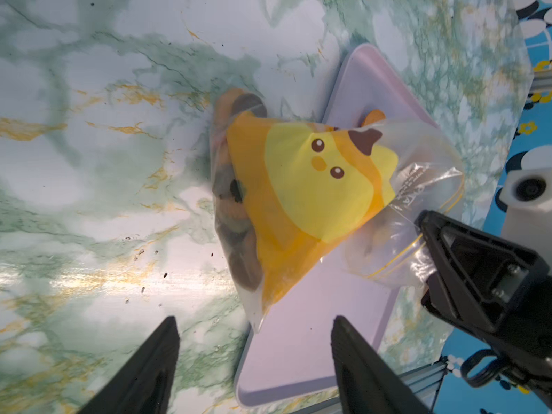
Q: How far to the side of the end effector does the ziploc bag at pixel (x=303, y=179) lie?
A: Right: 1.1 inches.
Q: my fingertips and the lilac tray at pixel (x=286, y=367), less than 6.1 inches apart? Yes or no?
A: No.
Q: In the direction the gripper is pointing, how far off is the ziploc bag at pixel (x=303, y=179)?
A: 2.2 inches.
Q: In the gripper frame, how far must I translate up or down so I'm aligned with the ziploc bag at pixel (x=303, y=179)?
A: Up: 1.5 inches.
